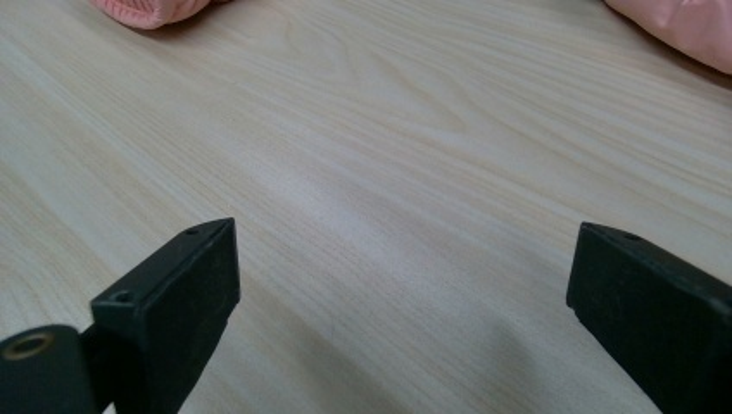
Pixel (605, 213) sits 14.0 centimeters from the camera.
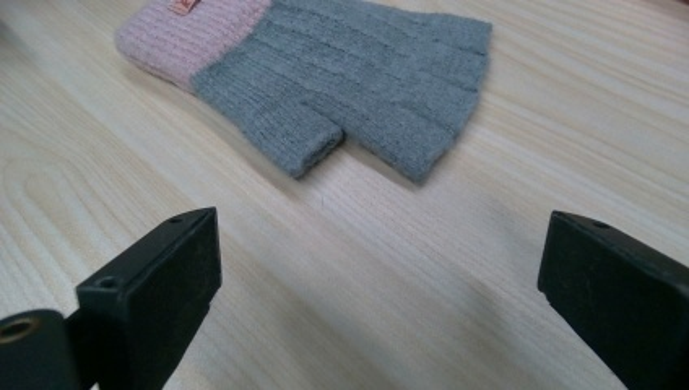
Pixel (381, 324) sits 11.3 centimeters from the camera.
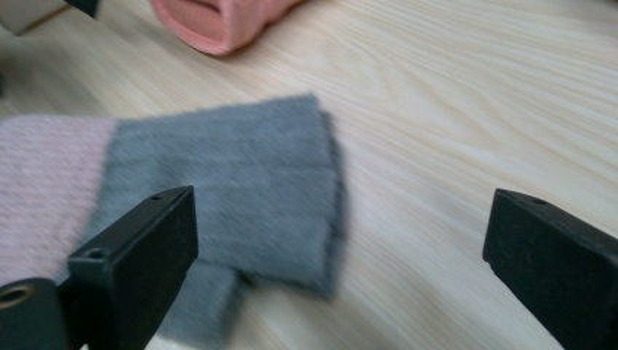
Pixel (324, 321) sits 12.5 centimeters from the camera.
